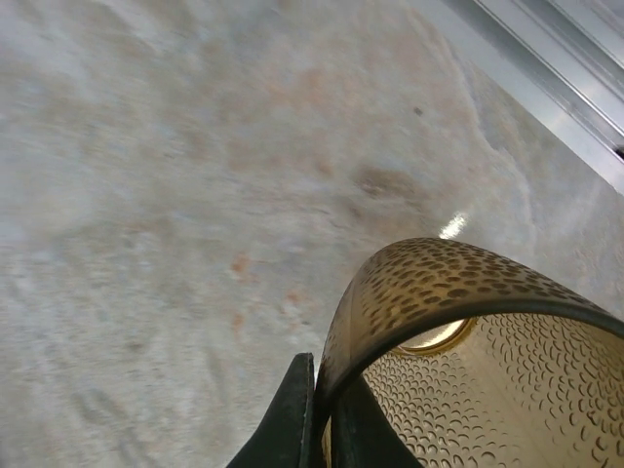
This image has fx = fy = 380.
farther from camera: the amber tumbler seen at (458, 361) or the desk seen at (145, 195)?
the desk
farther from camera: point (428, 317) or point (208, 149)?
point (208, 149)
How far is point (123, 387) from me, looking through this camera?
179 mm
